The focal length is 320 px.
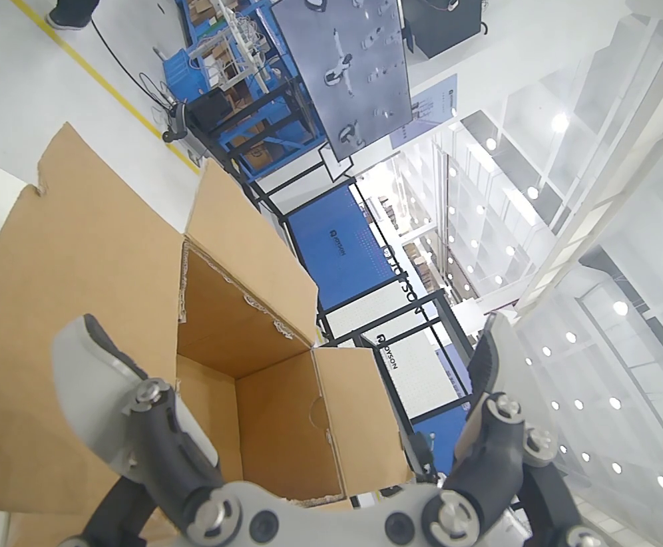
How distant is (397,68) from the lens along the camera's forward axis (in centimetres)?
260.2

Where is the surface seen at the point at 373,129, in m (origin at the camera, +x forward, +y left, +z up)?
(3.016, -0.388, 1.318)

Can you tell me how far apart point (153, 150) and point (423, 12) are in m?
2.738

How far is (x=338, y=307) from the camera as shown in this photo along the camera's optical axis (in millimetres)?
3452

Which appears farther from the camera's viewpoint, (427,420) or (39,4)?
(427,420)

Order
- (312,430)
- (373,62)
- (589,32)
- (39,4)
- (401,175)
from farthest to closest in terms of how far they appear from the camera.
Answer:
1. (401,175)
2. (589,32)
3. (373,62)
4. (39,4)
5. (312,430)

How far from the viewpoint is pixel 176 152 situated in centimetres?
228.8

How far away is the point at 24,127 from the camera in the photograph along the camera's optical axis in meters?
1.167

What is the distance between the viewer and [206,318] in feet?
1.322

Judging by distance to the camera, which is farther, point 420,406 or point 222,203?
point 420,406

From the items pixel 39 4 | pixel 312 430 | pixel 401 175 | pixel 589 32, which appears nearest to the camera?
pixel 312 430

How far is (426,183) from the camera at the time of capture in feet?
21.943

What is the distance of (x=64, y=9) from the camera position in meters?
1.607

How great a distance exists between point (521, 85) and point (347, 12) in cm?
269.8

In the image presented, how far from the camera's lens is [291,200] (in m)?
3.919

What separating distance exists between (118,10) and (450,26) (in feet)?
9.452

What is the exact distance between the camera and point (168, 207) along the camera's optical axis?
184.9cm

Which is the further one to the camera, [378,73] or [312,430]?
[378,73]

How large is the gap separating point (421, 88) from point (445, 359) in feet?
9.017

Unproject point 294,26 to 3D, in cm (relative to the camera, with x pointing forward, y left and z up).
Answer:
(210.2, 23.5, 157.4)

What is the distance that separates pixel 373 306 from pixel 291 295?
293.9 centimetres

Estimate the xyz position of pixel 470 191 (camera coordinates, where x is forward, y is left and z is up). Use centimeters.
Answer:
(658.6, -284.8, 167.7)

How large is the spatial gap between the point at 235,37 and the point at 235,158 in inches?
35.89
